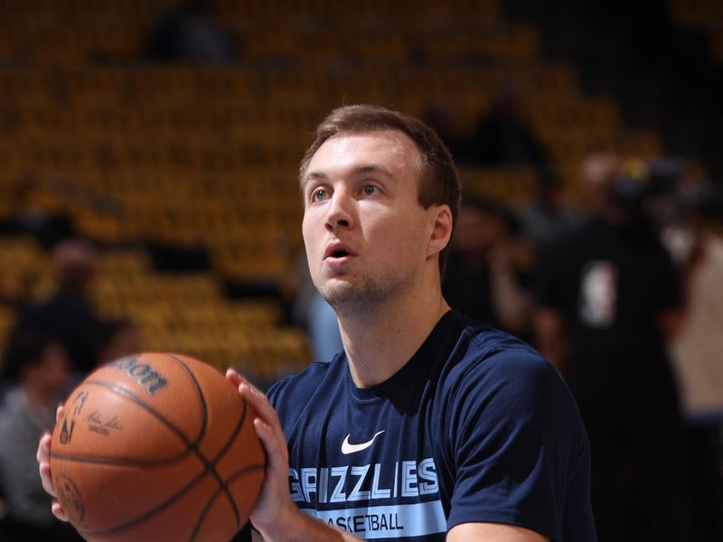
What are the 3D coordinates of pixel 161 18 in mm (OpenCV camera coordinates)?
(-1948, -2458, 25344)

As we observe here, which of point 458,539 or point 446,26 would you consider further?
point 446,26

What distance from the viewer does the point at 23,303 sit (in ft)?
58.4

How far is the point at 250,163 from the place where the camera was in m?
23.5

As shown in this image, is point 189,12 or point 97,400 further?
point 189,12

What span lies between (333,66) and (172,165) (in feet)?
12.0

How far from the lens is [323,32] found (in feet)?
88.7

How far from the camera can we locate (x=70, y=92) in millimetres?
23203

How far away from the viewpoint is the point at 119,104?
23.4 m

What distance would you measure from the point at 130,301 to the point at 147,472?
575 inches

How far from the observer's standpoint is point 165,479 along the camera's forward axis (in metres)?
5.27

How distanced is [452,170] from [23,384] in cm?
675

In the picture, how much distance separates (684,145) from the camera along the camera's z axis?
97.5 feet

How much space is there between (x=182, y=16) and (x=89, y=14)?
93 centimetres

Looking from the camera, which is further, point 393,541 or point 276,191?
point 276,191

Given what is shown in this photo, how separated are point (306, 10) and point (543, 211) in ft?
20.8

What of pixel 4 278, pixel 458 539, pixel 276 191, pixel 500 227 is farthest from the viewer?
pixel 276 191

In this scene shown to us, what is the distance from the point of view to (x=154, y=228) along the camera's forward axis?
70.8 ft

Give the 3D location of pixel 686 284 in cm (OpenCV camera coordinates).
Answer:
(170, 7, 1365)

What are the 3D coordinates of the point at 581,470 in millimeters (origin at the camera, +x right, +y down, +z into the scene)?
(479, 434, 5672)

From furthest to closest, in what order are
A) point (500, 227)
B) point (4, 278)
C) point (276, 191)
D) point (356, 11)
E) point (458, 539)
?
point (356, 11), point (276, 191), point (4, 278), point (500, 227), point (458, 539)

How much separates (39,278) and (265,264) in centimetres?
329

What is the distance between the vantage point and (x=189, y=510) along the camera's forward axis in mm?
5336
